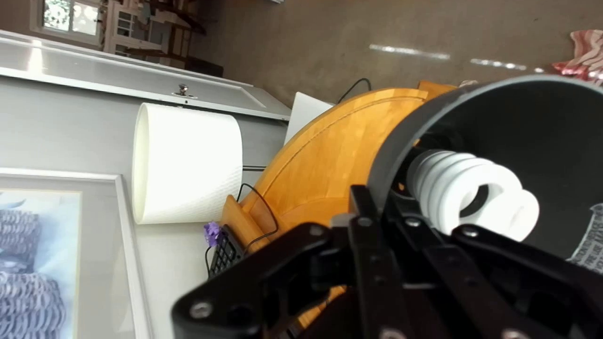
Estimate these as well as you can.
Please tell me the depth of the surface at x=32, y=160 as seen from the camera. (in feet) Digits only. 3.6
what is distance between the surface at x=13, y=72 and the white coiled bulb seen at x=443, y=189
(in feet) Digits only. 6.8
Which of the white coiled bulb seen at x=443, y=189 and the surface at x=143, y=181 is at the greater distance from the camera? surface at x=143, y=181
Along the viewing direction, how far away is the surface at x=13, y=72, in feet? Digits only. 5.3
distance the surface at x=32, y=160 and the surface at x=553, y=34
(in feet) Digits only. 6.2
